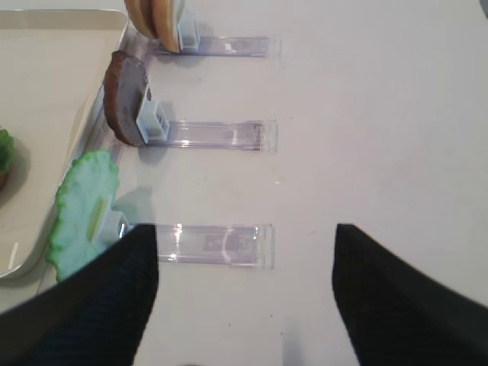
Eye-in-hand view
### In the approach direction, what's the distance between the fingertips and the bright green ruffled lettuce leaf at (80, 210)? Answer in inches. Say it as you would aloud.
Five inches

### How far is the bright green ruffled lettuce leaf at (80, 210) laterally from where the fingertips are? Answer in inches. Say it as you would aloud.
Five inches to the left

